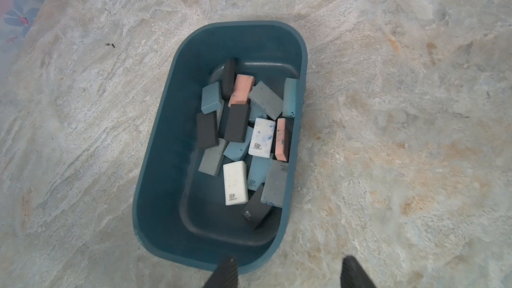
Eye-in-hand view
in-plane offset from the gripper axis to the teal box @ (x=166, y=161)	left: 14.6 centimeters and down: 6.1 centimeters
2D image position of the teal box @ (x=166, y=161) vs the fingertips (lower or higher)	higher
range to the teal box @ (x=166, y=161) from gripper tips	23.2 centimeters
